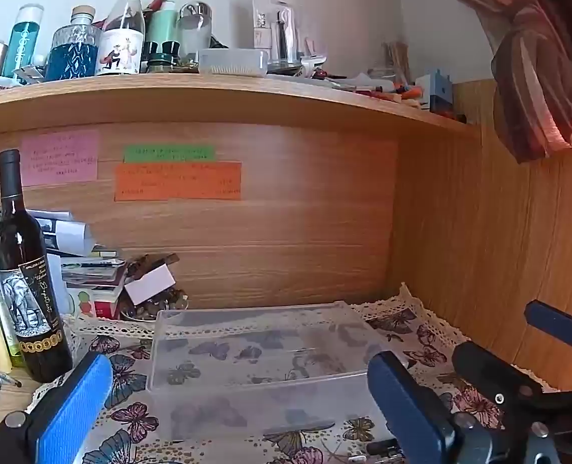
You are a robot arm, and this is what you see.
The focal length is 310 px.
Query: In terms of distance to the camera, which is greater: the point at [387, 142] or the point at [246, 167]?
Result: point at [387, 142]
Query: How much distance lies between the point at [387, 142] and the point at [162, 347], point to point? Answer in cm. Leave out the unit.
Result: 54.2
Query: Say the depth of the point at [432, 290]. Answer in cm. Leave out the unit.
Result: 49.6
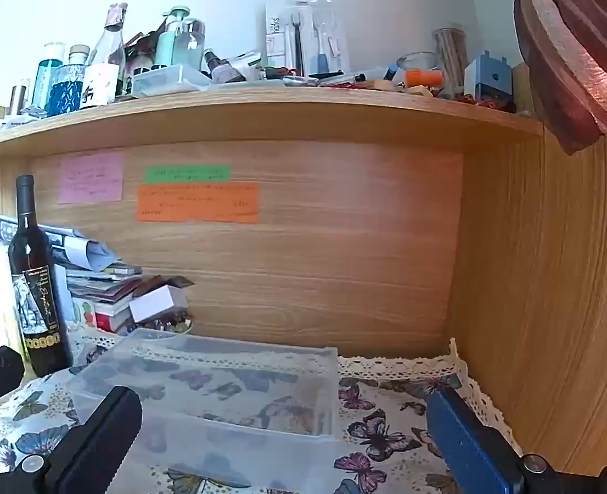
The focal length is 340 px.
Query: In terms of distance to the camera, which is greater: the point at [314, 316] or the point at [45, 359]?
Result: point at [314, 316]
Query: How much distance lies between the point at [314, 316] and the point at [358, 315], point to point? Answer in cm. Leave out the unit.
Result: 6.9
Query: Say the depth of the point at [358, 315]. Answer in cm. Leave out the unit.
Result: 52.7
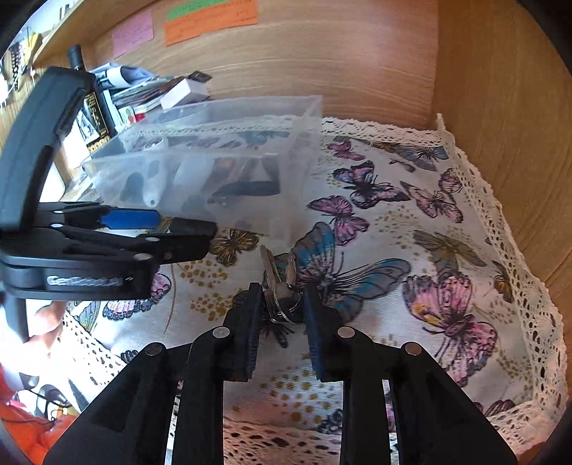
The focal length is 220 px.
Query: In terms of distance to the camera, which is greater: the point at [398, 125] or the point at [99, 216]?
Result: point at [398, 125]
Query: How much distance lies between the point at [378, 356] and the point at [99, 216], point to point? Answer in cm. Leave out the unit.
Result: 19.6
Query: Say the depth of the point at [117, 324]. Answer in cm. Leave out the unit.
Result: 11.5
